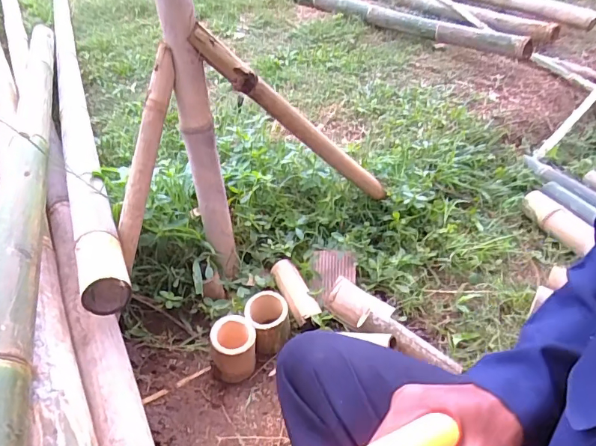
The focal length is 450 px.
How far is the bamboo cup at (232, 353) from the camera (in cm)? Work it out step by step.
Opposite edges: (232, 314), (232, 383)
Real size ~ 12.6 cm
Size in pixels = 383 - 314 = 69 px
Depth = focal length * real size / size in pixels = 450 * 12.6 / 69 = 82.2 cm
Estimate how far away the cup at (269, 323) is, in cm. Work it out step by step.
Opposite edges: (268, 290), (267, 355)
Real size ~ 12.8 cm
Size in pixels = sqrt((268 - 267)**2 + (355 - 290)**2) = 65 px
Depth = focal length * real size / size in pixels = 450 * 12.8 / 65 = 88.6 cm
